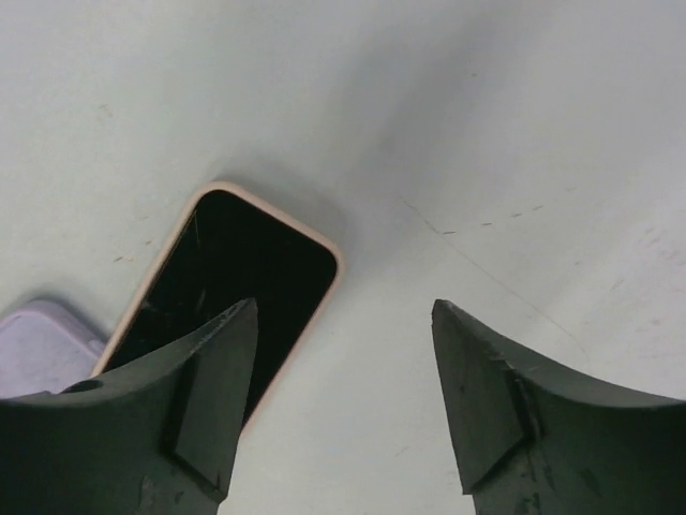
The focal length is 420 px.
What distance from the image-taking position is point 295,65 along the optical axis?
17.9 centimetres

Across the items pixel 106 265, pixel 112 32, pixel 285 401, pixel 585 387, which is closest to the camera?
pixel 585 387

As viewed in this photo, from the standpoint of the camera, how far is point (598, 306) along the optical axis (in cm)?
22.4

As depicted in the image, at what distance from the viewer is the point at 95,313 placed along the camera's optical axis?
199 millimetres

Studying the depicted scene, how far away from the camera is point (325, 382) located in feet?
0.722

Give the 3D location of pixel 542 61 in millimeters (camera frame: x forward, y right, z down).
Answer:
(188, 88, -90)

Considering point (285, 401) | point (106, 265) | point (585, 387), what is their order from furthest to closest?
1. point (285, 401)
2. point (106, 265)
3. point (585, 387)

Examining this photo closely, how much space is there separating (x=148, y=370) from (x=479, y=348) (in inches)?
2.85

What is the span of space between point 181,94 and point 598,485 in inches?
7.48

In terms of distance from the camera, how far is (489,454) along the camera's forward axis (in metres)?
0.090

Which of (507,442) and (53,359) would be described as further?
(53,359)

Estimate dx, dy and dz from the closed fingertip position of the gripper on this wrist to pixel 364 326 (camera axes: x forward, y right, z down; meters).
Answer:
(0.065, 0.010, 0.017)

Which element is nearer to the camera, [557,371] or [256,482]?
[557,371]

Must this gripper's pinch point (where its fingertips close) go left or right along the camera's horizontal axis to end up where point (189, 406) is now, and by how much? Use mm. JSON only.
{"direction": "left", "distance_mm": 31}

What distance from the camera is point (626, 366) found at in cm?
23.6

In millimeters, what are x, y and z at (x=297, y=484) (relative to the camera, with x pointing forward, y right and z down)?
(235, -29, 127)

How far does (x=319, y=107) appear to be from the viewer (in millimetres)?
185

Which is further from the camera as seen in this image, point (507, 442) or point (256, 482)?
point (256, 482)

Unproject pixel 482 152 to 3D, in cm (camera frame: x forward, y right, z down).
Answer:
(19.7, 6.3, -5.0)

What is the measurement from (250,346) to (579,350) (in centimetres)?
18.6

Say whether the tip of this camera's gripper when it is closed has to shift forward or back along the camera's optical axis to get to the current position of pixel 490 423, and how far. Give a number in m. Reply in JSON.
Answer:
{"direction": "back", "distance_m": 0.061}

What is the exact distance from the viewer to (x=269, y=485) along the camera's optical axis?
234 millimetres

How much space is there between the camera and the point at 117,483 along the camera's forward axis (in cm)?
6.3

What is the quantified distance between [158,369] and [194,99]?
13.4cm

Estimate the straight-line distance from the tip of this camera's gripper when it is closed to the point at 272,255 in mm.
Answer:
53

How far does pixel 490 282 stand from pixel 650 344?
10.6cm

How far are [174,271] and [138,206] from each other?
36mm
